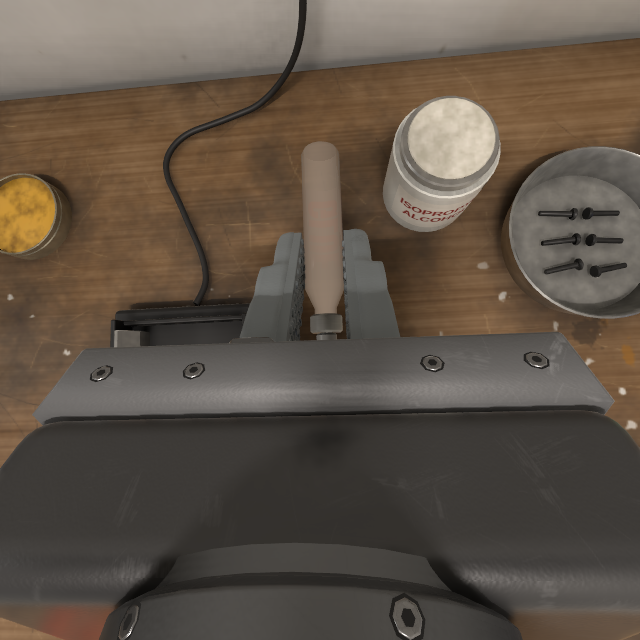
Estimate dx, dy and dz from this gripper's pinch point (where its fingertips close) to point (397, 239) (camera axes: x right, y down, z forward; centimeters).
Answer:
(4.9, -2.0, 6.4)

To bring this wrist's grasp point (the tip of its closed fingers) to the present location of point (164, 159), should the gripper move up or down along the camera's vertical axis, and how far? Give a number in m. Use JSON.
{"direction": "up", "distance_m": 0.078}

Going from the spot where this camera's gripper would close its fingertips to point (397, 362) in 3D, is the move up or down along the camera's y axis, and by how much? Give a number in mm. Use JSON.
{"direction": "down", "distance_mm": 41}

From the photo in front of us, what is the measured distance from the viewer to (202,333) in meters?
0.211

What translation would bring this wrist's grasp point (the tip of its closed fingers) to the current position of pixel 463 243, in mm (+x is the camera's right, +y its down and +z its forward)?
(90, -17, 61)

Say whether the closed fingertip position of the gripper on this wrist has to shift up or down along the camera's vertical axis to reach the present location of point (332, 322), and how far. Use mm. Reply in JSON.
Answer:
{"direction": "down", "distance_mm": 33}

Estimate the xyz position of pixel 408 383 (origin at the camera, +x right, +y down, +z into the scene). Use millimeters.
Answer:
(17, 12, 68)

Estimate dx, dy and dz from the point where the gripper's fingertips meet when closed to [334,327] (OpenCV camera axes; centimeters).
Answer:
(0.5, 3.5, -1.1)

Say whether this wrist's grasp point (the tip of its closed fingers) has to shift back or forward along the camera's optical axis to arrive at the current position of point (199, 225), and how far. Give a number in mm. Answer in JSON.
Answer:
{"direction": "forward", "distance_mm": 75}

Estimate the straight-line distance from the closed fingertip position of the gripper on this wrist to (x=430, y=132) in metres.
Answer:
0.080

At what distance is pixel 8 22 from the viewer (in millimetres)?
204

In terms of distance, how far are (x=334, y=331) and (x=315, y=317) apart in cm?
1.0

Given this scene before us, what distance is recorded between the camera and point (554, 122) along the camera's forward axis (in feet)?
0.739

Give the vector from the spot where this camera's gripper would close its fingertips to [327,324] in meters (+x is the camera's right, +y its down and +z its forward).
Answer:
(0.001, 0.034, -0.012)

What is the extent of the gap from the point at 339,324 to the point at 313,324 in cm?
1.1

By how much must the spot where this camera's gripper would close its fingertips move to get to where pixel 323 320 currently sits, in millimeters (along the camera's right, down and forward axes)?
(0, 32, -12)

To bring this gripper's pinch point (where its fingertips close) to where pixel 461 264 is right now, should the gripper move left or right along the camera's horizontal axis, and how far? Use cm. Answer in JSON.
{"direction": "right", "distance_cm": 8.8}

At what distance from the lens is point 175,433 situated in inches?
2.44

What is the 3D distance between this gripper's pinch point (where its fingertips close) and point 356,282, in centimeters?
4.7
